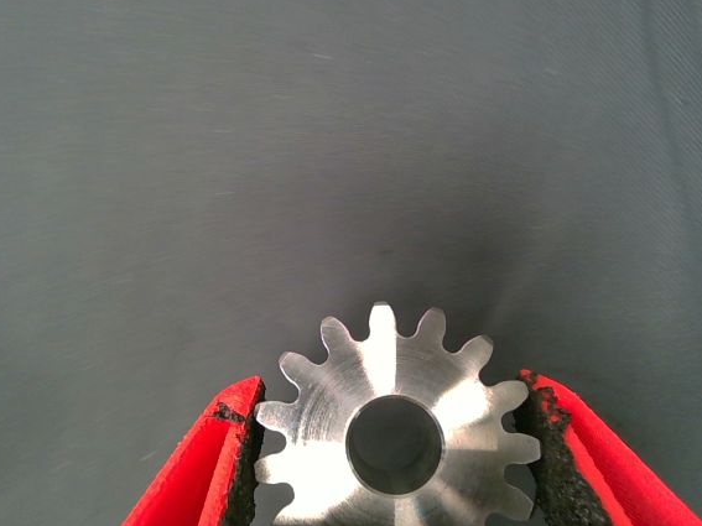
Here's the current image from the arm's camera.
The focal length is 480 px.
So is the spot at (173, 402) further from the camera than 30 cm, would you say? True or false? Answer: false
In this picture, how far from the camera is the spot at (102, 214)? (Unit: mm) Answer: 130 mm
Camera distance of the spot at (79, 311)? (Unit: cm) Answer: 13.4 cm
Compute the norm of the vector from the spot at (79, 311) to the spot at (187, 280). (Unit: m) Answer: 0.032 m
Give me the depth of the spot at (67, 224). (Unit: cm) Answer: 12.9 cm
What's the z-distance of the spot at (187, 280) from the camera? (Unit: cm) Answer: 13.5 cm
